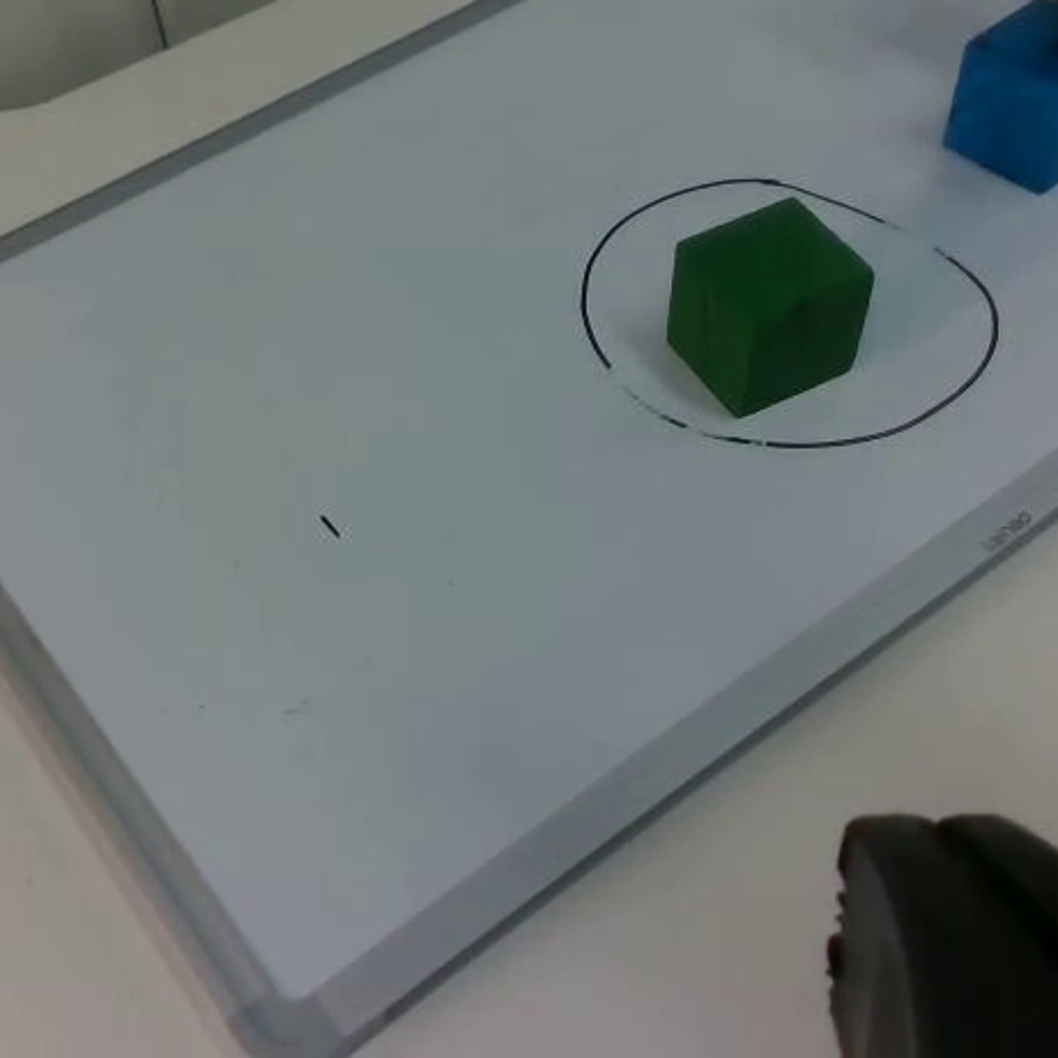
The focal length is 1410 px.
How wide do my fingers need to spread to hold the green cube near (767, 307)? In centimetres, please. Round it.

7 centimetres

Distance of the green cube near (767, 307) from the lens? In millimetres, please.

482 millimetres

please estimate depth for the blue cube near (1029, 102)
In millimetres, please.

556 millimetres

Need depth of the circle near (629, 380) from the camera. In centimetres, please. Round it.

54 centimetres

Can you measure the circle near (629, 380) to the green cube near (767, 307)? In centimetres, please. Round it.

7 centimetres

